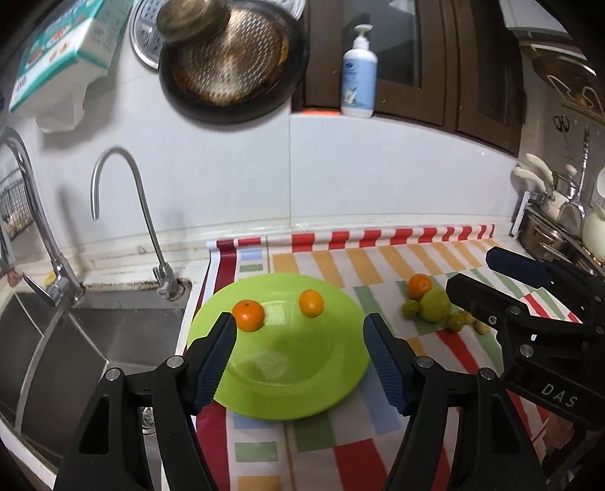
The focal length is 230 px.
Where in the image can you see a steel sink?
[95, 340]

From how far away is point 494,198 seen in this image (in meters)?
0.468

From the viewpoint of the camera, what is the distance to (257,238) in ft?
1.334

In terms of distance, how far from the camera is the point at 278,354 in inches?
10.00

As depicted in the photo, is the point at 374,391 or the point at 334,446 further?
the point at 374,391

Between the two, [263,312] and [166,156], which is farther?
[166,156]

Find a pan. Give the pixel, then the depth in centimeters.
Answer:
(231,64), 22.3 centimeters

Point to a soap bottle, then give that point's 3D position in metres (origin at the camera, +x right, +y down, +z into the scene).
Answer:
[359, 76], at (0.101, -0.305, 0.295)

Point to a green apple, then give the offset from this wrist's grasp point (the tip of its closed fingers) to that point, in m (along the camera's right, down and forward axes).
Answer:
(436, 304), offset (0.185, 0.030, 0.142)

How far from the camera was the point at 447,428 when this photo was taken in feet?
0.529

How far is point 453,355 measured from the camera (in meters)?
0.240

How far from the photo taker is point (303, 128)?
33.6cm

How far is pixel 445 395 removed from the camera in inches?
2.17

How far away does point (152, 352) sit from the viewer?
0.262 meters

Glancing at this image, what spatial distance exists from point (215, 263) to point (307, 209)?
19.7cm

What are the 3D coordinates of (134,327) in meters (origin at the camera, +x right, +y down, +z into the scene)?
(-0.270, 0.116, 0.296)

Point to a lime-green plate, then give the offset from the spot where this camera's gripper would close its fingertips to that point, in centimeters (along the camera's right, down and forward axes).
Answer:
(287, 382), offset (-1.3, 9.9, 9.2)

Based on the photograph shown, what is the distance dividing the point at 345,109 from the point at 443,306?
35.8cm

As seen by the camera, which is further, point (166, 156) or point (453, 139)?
point (453, 139)

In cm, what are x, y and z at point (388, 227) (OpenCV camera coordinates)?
(17.8, -5.9, 44.4)

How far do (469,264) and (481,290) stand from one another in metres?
0.418

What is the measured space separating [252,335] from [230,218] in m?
0.224
